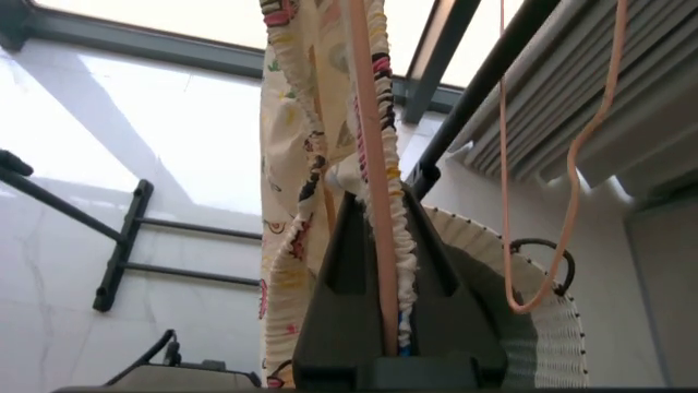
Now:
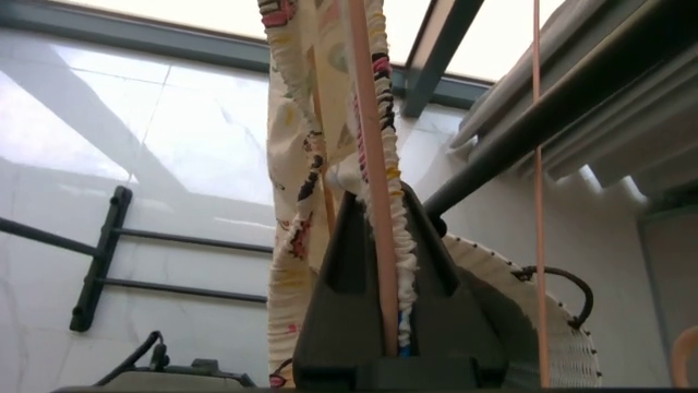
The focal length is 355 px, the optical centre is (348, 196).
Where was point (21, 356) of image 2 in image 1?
[46, 333]
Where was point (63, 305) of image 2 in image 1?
[88, 286]
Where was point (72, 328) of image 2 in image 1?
[95, 307]
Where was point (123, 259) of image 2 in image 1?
[143, 246]
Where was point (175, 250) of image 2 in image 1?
[191, 238]
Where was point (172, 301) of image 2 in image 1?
[188, 286]
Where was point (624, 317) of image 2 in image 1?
[614, 309]
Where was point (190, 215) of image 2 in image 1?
[206, 207]
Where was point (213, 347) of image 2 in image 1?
[224, 329]
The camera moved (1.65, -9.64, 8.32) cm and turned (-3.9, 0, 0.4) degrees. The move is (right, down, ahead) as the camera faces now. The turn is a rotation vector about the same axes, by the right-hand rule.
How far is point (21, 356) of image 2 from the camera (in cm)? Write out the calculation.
In image 1: (46, 333)
Lens distortion: too large to triangulate
Depth ≈ 90.2 cm
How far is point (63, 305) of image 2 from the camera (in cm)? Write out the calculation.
In image 1: (88, 286)
Lens distortion: small
With the camera's turn undone = (88, 286) rotated by (3.9, 0, -0.4) degrees = (92, 262)
Parallax in y = 262 − 305 = -43 px
Pixels from centre = 262 − 196 = 66 px
Depth = (focal length × move down − pixels from centre × move ahead) / parallax = (355 × (-9.64) − 66 × 8.32) / (-43) = (-3422.2 − 549.12) / (-43) = -3971.32 / (-43) = 92.4 cm
